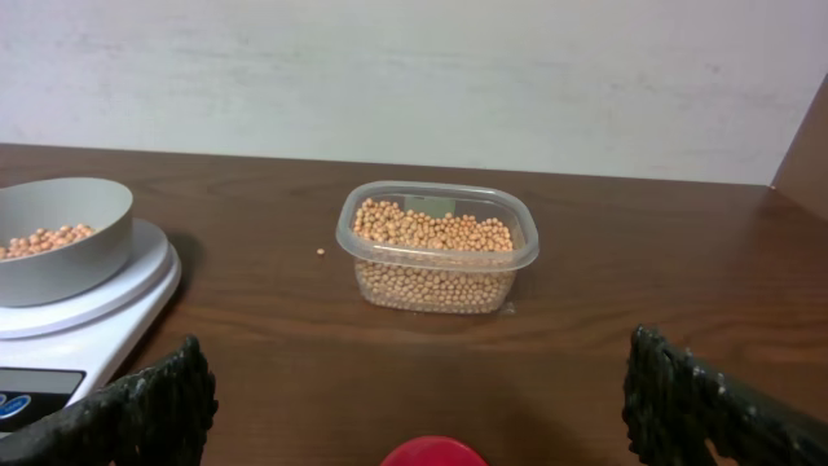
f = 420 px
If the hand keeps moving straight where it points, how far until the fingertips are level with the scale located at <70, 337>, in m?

0.151 m from the fingertips.

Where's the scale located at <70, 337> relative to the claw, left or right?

I'd say left.

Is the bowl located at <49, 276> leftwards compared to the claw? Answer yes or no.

yes

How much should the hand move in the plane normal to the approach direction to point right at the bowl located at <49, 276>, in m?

It's 0.228 m left and 0.064 m down in the gripper's frame.

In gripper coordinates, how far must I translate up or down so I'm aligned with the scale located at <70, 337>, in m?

It's 0.110 m down.

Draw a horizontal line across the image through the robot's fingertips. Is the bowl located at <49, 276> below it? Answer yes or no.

No.

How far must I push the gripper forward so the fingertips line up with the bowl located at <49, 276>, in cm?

15.3 cm more.

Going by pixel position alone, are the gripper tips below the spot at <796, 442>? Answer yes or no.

No.

